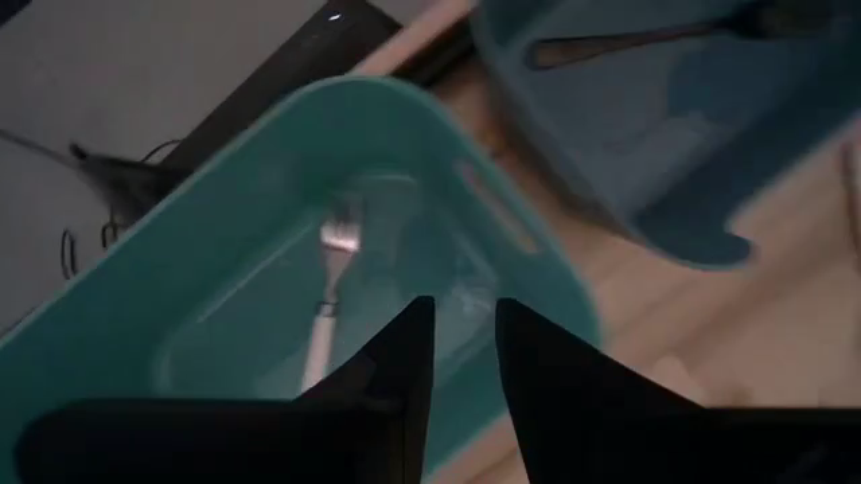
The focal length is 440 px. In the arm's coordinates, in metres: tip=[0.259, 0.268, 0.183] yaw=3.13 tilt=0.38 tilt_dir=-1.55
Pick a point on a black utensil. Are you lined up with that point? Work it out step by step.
Black utensil: at (770, 27)
Where the gripper would land: (453, 282)
Error right in the image ≈ 0.217 m
Error up in the image ≈ 0.173 m
Image right, in the arm's axes = (cos(yaw), sin(yaw)) = (cos(3.13), sin(3.13)) = (-1.000, 0.012)
Image up, in the arm's axes = (-sin(yaw), cos(yaw)) = (-0.012, -1.000)
Move = error right * image right + error up * image up = 0.217 * (-1.000, 0.012) + 0.173 * (-0.012, -1.000) = (-0.219, -0.170) m
New position = tip + move = (0.259, 0.268) + (-0.219, -0.170) = (0.040, 0.098) m
Length of the move = sqrt((-0.219)^2 + (-0.170)^2) = 0.277 m
Lined up (within 0.02 m)? 0.277 >= 0.02, so no
